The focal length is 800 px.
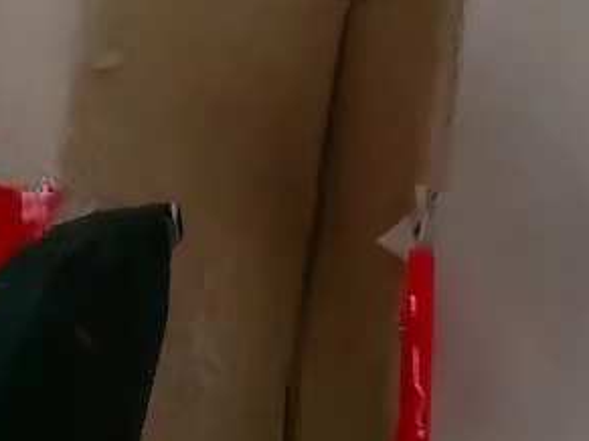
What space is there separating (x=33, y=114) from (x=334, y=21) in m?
0.06

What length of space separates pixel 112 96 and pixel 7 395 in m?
0.08

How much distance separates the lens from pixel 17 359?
66 mm

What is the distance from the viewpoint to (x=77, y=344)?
7.4 cm

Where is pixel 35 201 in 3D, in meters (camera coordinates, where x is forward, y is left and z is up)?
(0.135, 0.041, 0.003)

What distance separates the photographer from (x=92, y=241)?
0.276 ft

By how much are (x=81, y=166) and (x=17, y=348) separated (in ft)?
0.23

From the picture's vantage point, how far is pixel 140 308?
8.9 centimetres

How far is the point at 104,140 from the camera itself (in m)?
0.14

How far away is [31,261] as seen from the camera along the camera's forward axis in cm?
7.8

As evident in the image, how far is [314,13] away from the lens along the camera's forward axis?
0.16 meters

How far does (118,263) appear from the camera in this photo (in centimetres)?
8.5

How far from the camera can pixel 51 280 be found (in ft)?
0.24

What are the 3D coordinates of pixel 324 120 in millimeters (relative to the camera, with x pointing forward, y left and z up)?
(168, -7, 21)

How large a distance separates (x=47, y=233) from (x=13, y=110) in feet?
0.22

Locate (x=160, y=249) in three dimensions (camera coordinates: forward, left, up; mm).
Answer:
(98, 15, -3)
